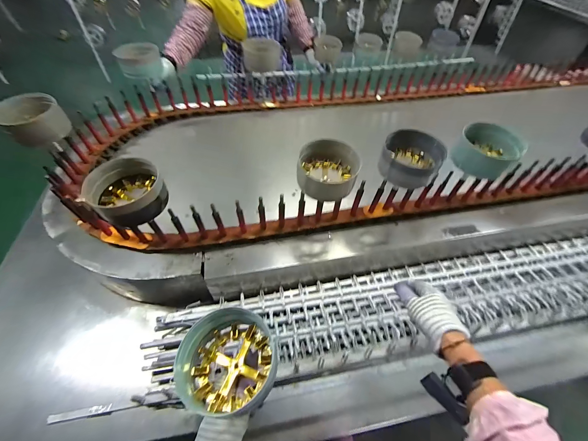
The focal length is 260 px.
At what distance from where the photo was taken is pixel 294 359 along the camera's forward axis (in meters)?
0.669

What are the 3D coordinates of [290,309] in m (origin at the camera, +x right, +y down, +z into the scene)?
(-0.010, 0.248, 0.727)

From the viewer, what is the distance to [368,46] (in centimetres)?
135.6

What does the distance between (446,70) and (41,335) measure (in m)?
1.779

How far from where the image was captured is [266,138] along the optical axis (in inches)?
48.68

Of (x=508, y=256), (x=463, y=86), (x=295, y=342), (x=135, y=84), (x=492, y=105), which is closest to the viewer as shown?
(x=295, y=342)

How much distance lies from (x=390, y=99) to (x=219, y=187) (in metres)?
0.912

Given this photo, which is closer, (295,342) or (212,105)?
(295,342)

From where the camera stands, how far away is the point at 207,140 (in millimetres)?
1143

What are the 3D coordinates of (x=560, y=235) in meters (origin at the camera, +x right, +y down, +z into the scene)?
(0.910, 0.051, 0.886)

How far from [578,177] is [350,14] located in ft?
6.345

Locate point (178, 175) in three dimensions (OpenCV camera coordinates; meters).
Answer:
(-0.502, -0.198, 1.129)

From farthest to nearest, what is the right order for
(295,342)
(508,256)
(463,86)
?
(463,86) > (508,256) > (295,342)

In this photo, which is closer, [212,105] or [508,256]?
[508,256]

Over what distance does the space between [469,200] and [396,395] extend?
602 millimetres

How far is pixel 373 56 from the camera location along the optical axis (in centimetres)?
137.0

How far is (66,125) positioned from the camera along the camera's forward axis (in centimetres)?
70.5

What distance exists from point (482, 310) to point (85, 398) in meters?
1.088

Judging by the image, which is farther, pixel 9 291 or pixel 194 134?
pixel 194 134

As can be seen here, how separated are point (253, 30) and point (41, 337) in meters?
1.413

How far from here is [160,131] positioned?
1.048m

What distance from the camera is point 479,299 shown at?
746mm

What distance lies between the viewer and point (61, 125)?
69.3cm
